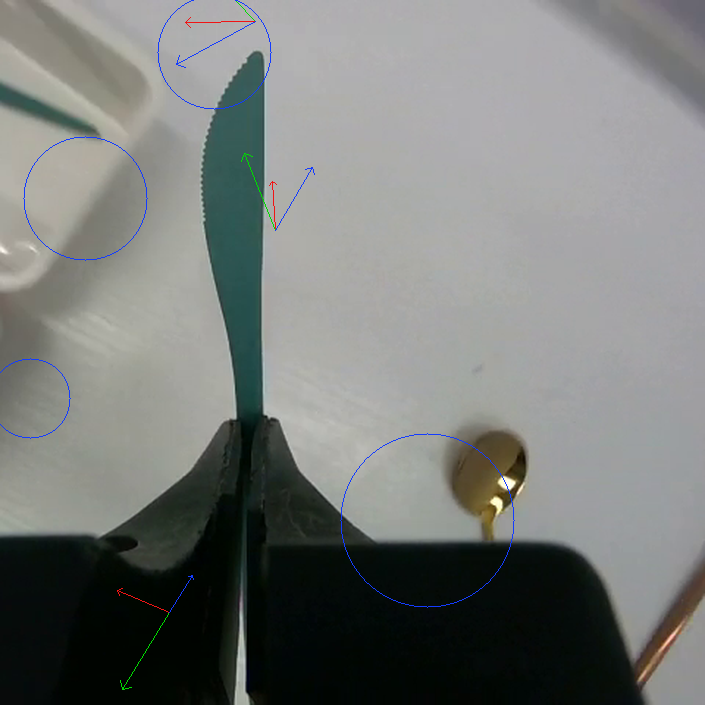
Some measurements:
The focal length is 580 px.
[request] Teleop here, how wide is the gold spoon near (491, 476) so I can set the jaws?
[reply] 33 mm
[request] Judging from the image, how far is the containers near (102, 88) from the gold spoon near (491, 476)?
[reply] 246 mm
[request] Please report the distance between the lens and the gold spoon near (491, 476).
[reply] 277 mm
